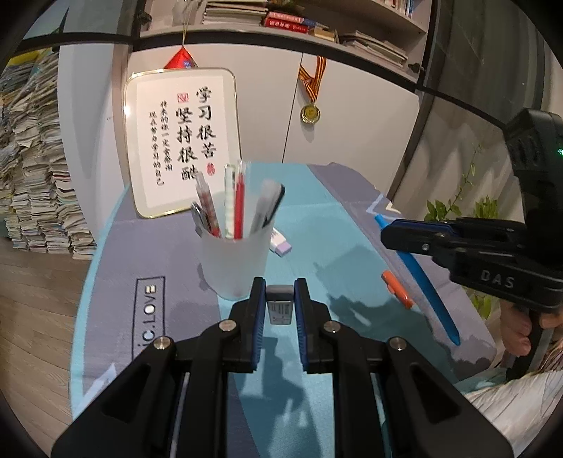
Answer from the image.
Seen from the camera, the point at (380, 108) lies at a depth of 64.4 cm.
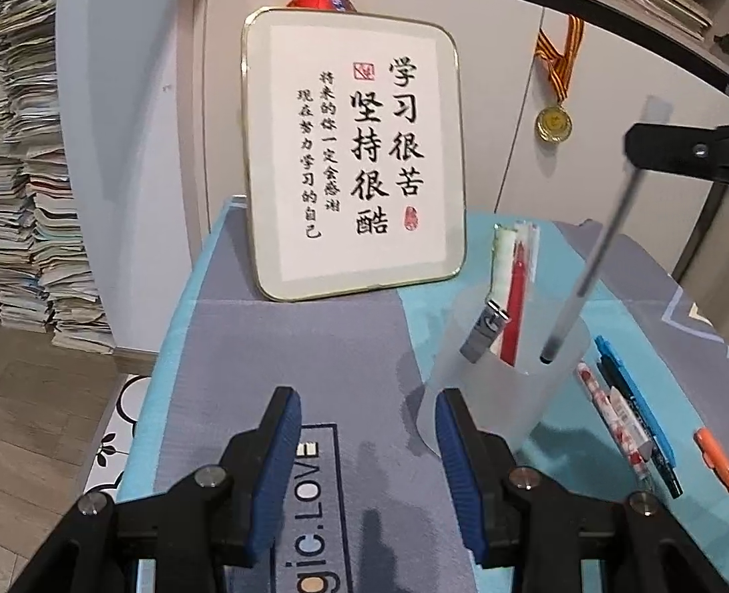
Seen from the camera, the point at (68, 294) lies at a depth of 80.1 cm.
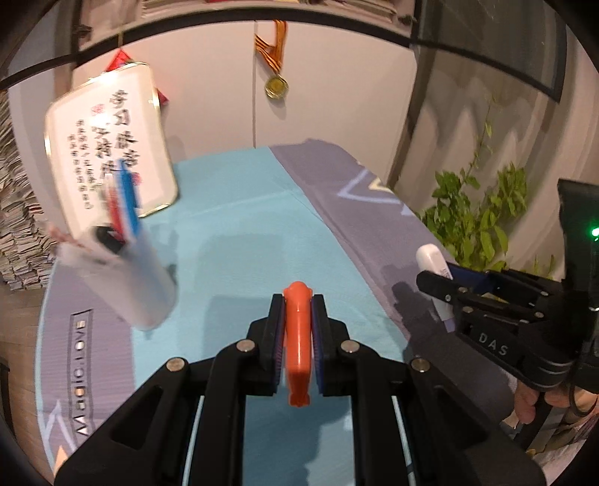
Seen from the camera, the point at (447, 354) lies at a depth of 17.7 cm.
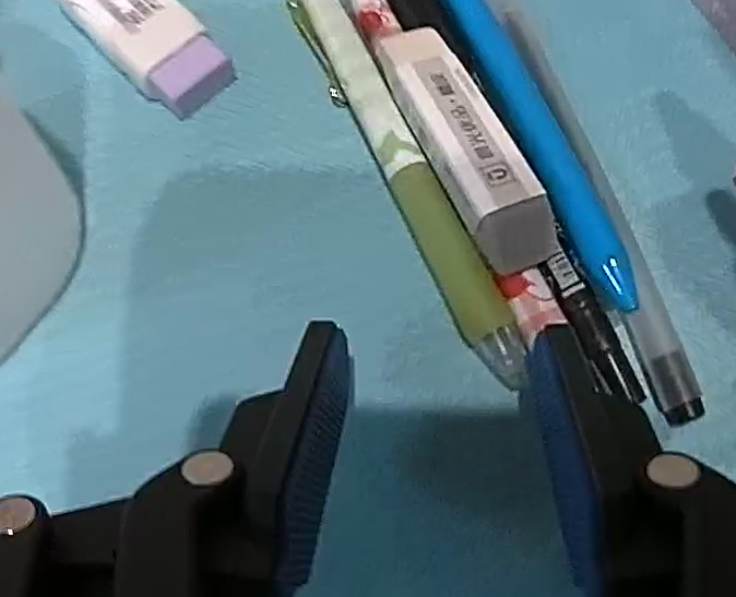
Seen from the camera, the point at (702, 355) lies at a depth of 13.9 cm.
